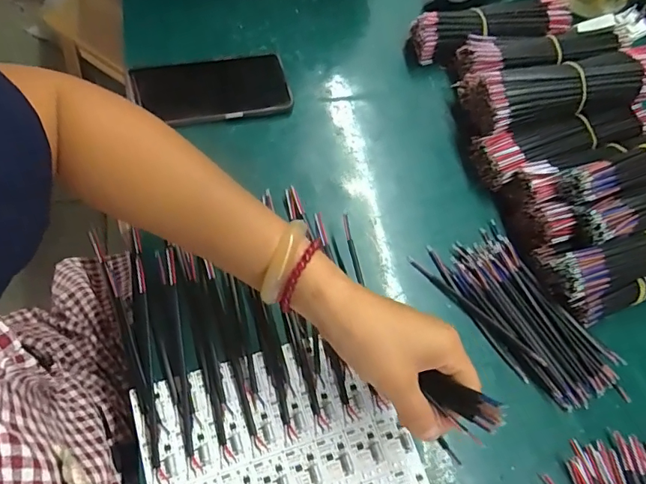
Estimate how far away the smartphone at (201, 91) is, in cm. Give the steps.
Edges: (134, 101), (287, 83)
Real size across the line of sight ≈ 15.9 cm
Size in the image = sqrt((287 - 134)^2 + (101 - 83)^2) = 154 px
Focal length ≈ 470 px
Depth = focal length * real size / size in the image = 470 * 15.9 / 154 = 48.5 cm
